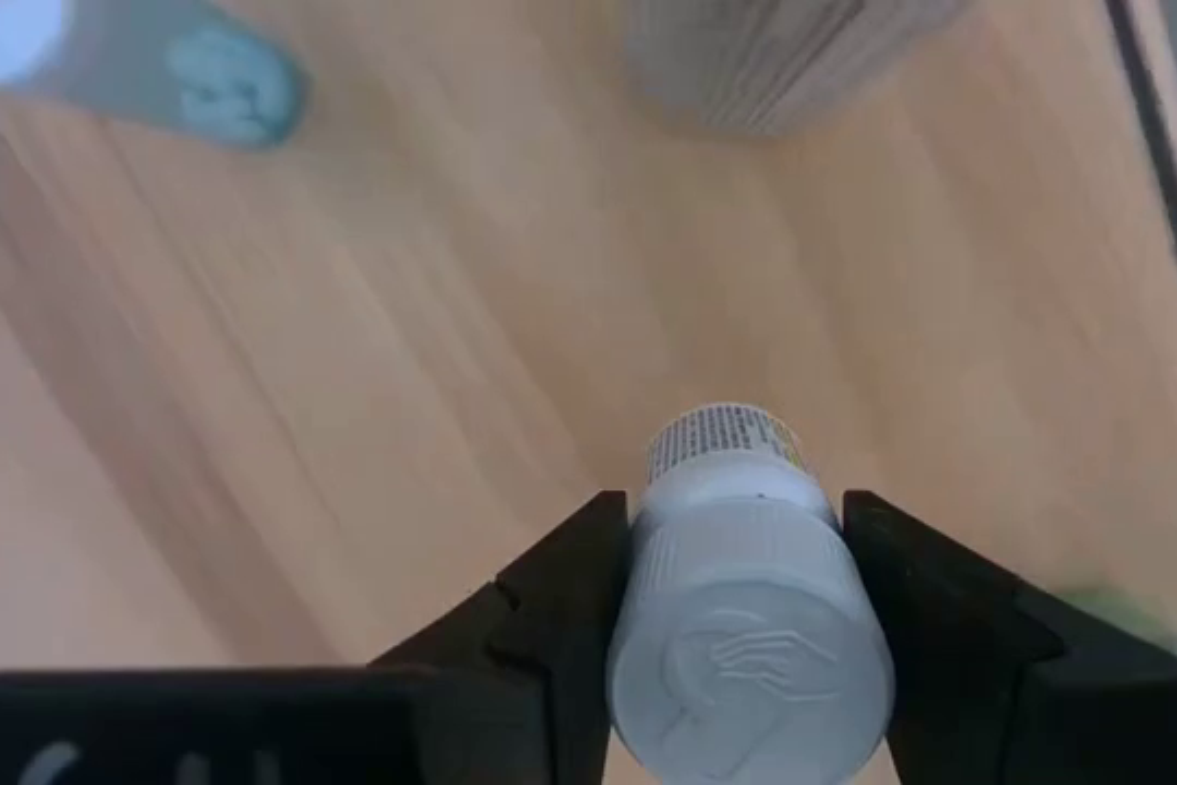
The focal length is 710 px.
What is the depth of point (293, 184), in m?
0.146
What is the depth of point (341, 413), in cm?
15.7
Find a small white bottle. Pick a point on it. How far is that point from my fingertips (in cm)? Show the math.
Where the fingertips would meet: at (740, 520), depth ≈ 10.9 cm
Small white bottle: at (746, 633), depth ≈ 7.7 cm
Ahead = object depth - fingertip depth = 7.7 - 10.9 = -3.2 cm
Right of the fingertips ≈ -0.2 cm
Down from the fingertips ≈ 0.7 cm
Total distance = √(ahead² + right² + down²) = √((-3.2)² + (-0.2)² + 0.7²) = 3.3 cm
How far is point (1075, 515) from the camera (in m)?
0.169
